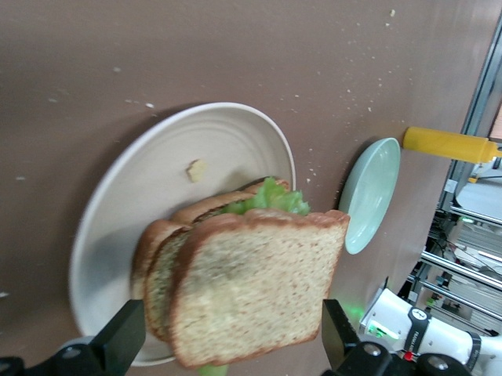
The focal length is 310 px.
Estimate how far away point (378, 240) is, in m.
0.726
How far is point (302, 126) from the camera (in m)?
0.320
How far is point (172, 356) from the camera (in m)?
0.240
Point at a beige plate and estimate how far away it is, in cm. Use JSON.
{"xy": [243, 146], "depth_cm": 25.0}
